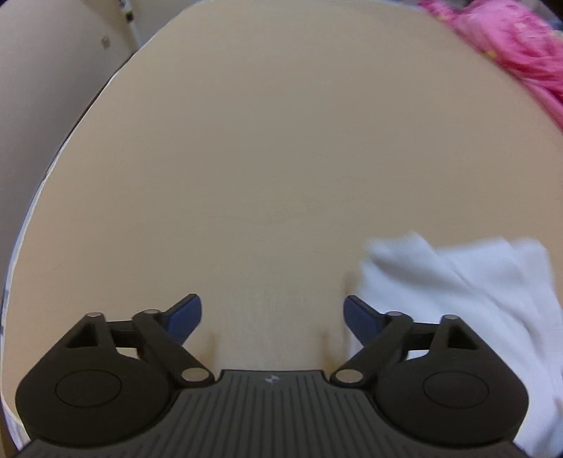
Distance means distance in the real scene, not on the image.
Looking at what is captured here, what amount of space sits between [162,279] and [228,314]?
8.0 cm

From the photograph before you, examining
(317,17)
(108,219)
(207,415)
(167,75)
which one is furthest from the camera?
(317,17)

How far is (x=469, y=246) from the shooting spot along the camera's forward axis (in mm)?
238

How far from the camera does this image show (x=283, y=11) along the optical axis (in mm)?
600

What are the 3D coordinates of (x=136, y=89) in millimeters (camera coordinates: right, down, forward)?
(-285, -308, 433)

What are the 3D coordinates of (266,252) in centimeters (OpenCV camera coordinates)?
(-0.7, 1.5, 26.0)

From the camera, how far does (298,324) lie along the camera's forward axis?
0.23 meters

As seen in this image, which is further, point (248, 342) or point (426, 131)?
point (426, 131)

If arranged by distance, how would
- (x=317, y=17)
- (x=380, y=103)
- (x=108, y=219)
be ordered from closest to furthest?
(x=108, y=219) < (x=380, y=103) < (x=317, y=17)

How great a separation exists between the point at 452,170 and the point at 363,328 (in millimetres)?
304

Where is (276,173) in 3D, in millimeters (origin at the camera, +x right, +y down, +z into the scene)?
(3, -74, 302)

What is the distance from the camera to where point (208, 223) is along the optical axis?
278mm

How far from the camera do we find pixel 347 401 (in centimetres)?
5.2

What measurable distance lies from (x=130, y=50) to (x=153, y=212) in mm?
1824

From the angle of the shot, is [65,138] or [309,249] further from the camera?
[65,138]

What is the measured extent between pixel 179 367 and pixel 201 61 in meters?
0.58

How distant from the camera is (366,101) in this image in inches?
14.23

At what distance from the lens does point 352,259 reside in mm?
251

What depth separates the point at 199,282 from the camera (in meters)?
0.25

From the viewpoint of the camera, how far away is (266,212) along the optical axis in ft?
0.92

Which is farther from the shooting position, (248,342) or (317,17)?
(317,17)

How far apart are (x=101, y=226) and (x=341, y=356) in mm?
315

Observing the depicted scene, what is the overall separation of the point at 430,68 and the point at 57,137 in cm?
159.8
